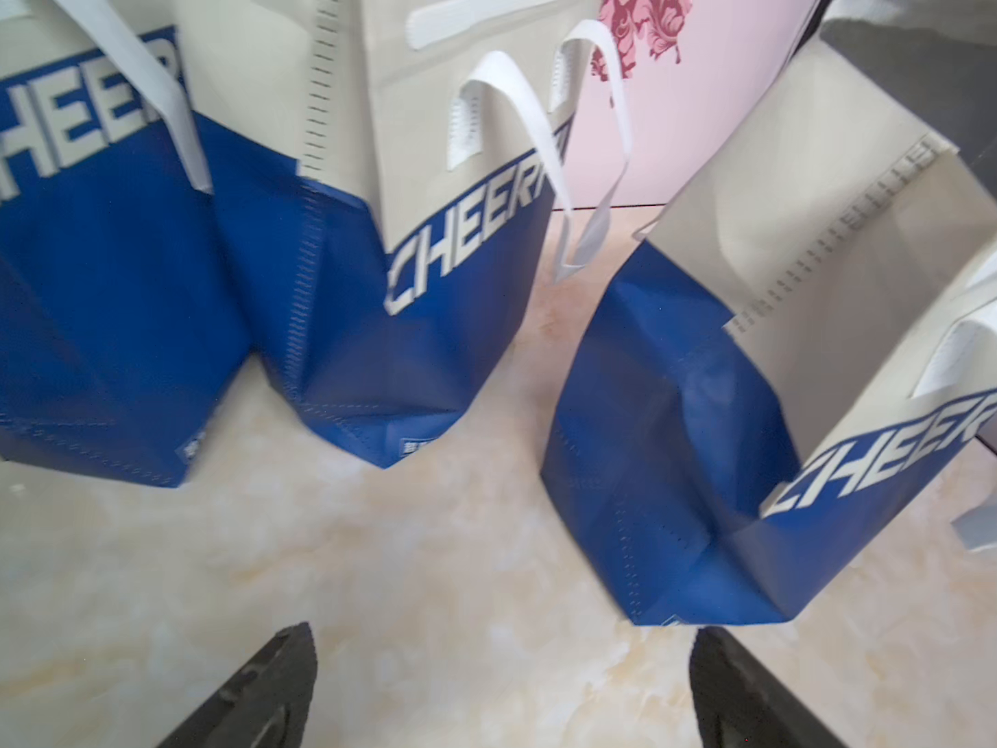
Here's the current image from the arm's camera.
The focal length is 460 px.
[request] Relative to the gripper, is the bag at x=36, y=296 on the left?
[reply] yes
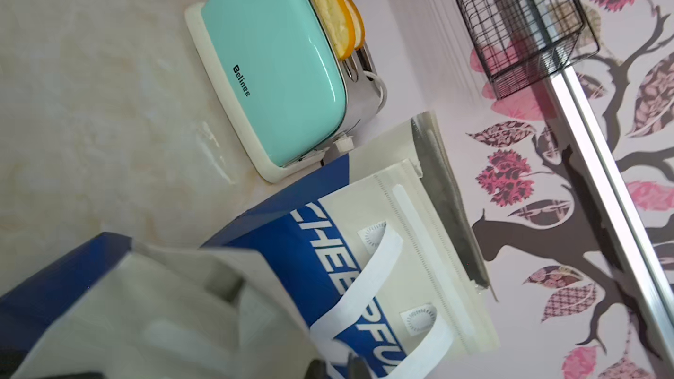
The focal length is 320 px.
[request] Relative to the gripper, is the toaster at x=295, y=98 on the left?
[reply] yes
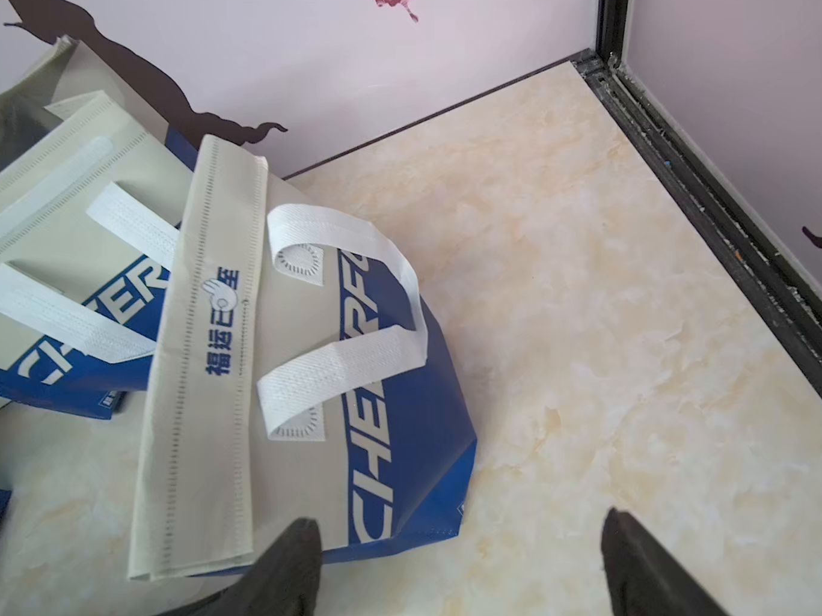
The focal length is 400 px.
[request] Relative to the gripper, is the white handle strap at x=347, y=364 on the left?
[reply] yes
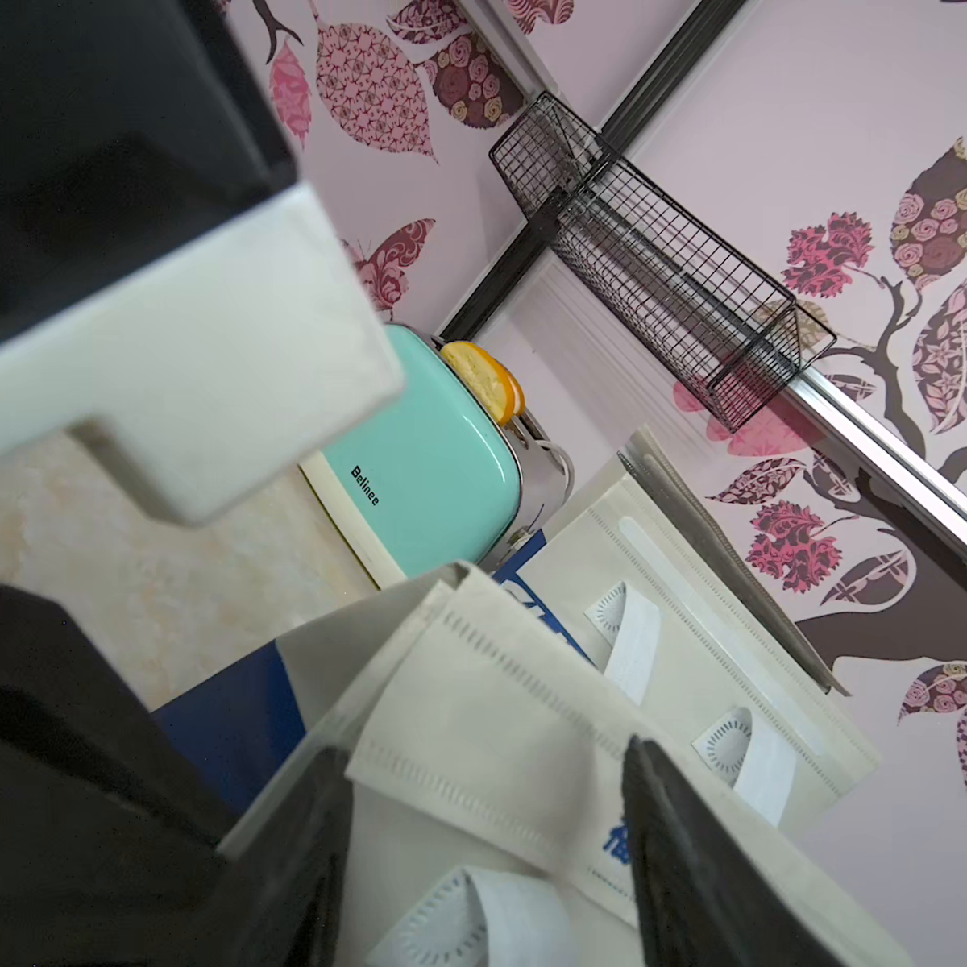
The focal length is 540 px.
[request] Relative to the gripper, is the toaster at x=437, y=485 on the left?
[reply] yes
